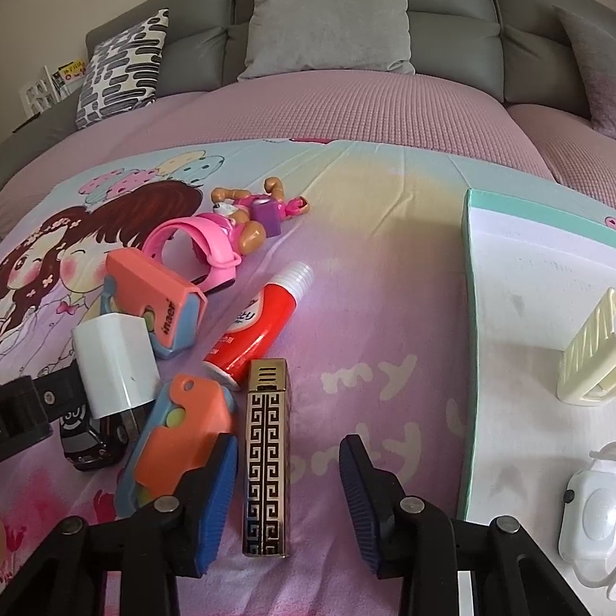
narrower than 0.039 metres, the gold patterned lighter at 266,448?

Yep.

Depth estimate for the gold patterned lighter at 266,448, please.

0.118 metres.

